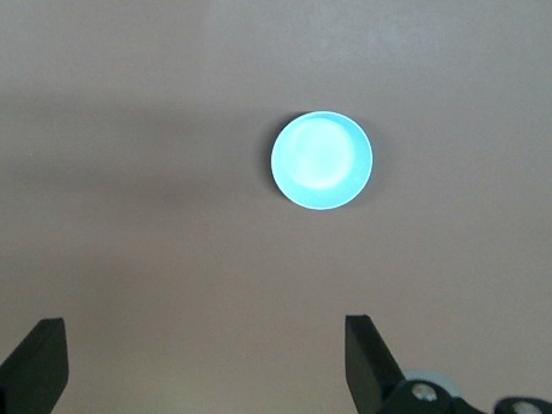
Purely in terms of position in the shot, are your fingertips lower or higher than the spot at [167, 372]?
higher
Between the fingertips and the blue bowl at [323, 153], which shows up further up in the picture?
the blue bowl at [323, 153]
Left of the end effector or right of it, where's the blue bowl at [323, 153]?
right
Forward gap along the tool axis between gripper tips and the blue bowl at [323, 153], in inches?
16.8 in
